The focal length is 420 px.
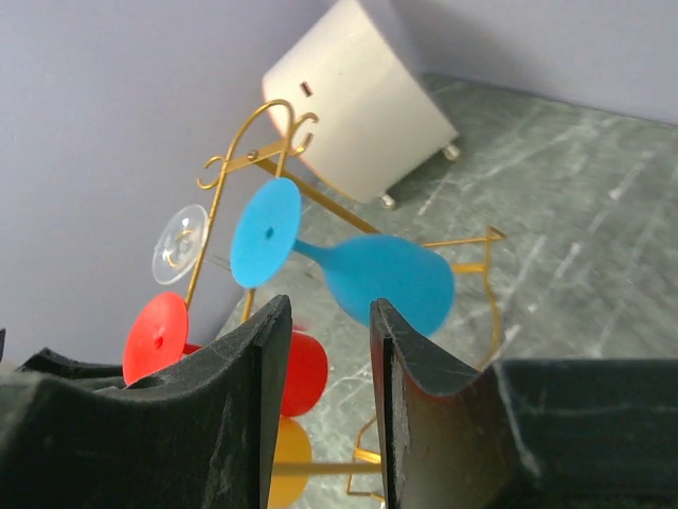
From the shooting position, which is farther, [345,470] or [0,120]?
[0,120]

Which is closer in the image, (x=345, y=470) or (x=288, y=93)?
(x=345, y=470)

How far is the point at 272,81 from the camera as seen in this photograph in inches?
21.51

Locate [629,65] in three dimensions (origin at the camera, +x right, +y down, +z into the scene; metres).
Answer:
(0.283, -0.186, 0.411)

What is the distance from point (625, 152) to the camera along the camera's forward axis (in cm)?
46.7

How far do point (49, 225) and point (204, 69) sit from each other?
35.4 centimetres

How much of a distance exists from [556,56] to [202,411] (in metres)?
0.547

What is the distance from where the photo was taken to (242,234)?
293 mm

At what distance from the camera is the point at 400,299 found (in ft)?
1.050

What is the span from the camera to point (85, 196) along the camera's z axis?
2.198ft

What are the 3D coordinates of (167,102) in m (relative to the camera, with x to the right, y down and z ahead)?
(-0.290, -0.241, 0.670)

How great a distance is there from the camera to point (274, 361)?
12.1 cm

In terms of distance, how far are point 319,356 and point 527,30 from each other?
42.6cm

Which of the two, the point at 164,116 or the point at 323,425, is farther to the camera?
the point at 164,116

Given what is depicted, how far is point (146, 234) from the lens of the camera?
74.9 centimetres

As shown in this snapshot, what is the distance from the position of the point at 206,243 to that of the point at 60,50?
0.469 metres

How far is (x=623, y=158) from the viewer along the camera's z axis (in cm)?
46.5

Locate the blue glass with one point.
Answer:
[387,278]
